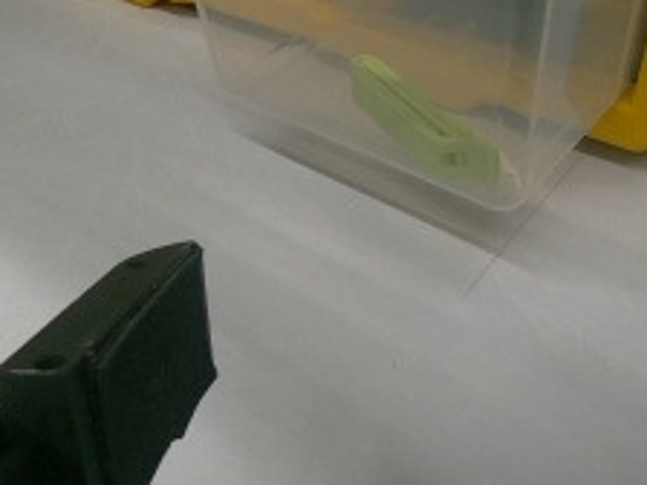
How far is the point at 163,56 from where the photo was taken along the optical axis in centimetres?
29.6

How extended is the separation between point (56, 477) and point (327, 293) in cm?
11.5

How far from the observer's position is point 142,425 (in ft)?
0.257

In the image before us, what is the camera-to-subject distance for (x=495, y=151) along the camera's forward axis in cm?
14.9

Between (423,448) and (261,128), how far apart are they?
0.146m

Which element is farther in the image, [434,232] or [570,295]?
[434,232]

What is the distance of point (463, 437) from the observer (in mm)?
141

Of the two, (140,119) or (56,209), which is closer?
(56,209)

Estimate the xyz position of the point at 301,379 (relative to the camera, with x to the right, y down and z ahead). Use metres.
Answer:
(-0.005, 0.034, 0.158)

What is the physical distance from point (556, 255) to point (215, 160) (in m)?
0.124

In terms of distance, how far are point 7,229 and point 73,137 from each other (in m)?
0.052

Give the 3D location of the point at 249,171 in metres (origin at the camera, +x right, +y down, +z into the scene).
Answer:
(-0.025, -0.025, 0.225)

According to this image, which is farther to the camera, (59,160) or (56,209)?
(59,160)

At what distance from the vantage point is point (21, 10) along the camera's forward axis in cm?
34.8

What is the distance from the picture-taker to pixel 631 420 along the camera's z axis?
0.138 metres

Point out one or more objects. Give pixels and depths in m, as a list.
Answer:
- small pale green clip (426,119): 0.156 m

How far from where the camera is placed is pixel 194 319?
0.095 metres

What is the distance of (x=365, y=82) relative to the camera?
0.161 m
